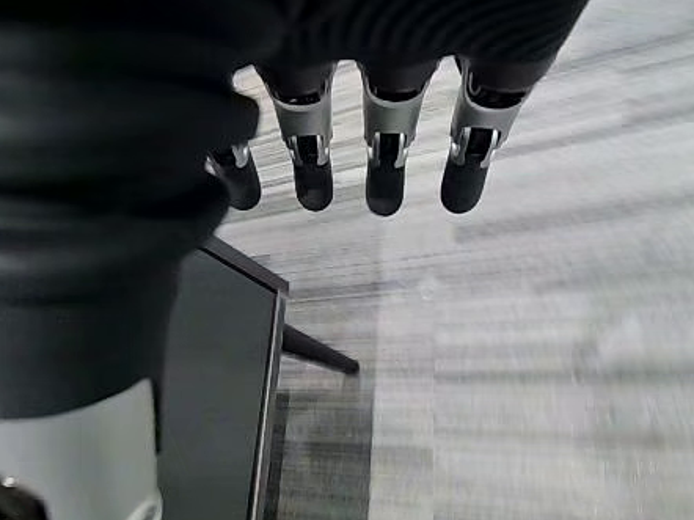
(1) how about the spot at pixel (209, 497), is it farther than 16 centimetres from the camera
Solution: yes
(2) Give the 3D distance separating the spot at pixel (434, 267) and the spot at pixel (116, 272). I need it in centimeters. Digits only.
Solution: 68
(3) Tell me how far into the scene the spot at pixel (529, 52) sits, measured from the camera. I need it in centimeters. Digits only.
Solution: 9
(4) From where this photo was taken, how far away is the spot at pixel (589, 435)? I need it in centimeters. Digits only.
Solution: 55
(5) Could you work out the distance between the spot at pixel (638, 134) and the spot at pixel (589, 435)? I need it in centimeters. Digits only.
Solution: 39
